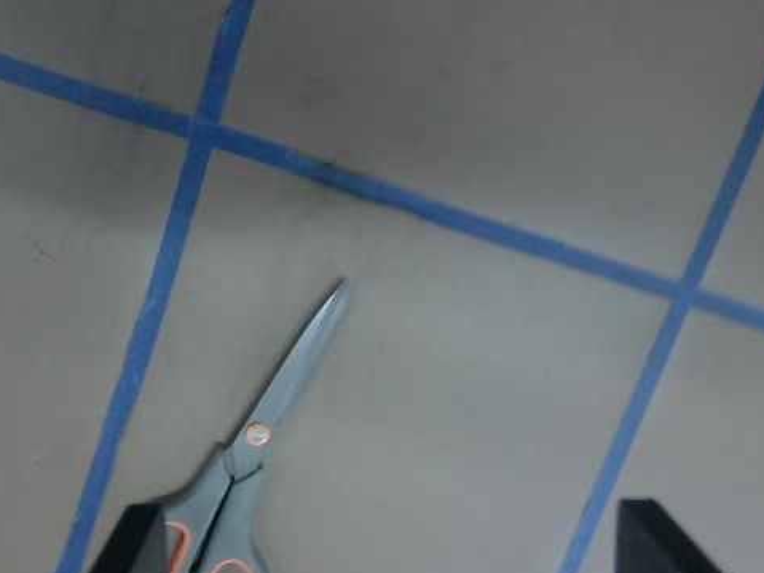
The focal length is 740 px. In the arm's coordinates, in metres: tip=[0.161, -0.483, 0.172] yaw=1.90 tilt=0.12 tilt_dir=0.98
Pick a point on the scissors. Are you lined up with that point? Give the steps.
Scissors: at (208, 514)
Going straight down, the gripper lands at: (326, 303)
Gap right in the picture ≈ -0.058 m
Gap up in the picture ≈ -0.099 m
Picture right, in the arm's axes = (cos(yaw), sin(yaw)) = (cos(1.90), sin(1.90)) = (-0.323, 0.946)
Picture up, in the arm's axes = (-sin(yaw), cos(yaw)) = (-0.946, -0.323)
Move = gap right * picture right + gap up * picture up = -0.058 * (-0.323, 0.946) + (-0.099) * (-0.946, -0.323) = (0.112, -0.023) m
New position = tip + move = (0.161, -0.483) + (0.112, -0.023) = (0.273, -0.506) m
Distance to move = sqrt(0.112^2 + (-0.023)^2) = 0.114 m
Lined up (within 0.02 m)? 0.114 >= 0.02, so no
